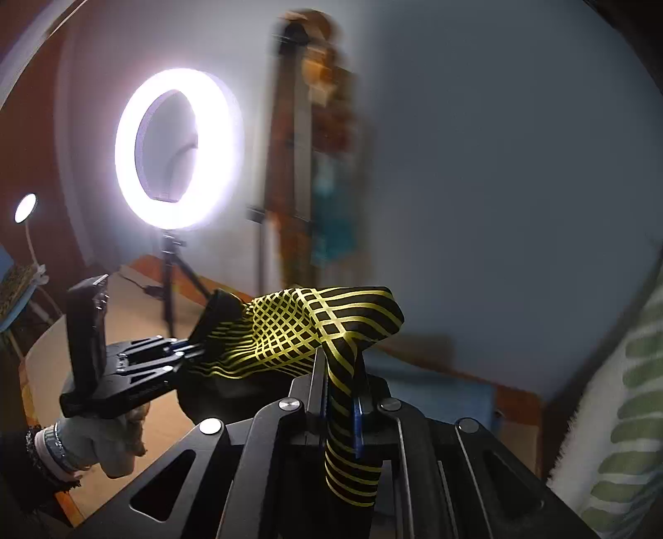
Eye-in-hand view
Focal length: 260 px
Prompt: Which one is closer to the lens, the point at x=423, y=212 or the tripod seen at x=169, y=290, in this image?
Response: The point at x=423, y=212.

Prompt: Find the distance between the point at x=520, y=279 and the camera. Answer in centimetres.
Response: 29.0 centimetres.

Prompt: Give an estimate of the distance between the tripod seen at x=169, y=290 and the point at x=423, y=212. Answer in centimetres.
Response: 45.2 centimetres.

